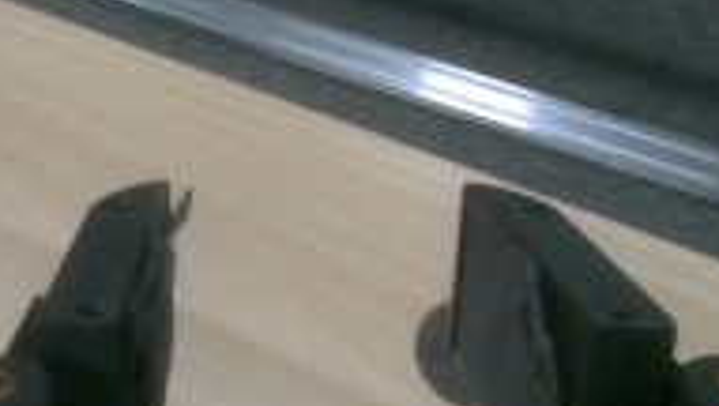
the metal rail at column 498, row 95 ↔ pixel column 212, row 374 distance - 98 centimetres
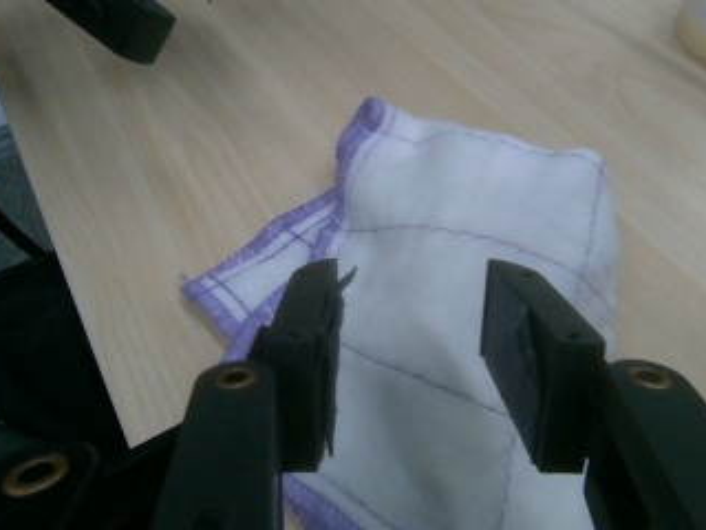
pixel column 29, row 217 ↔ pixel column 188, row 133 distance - 107 centimetres
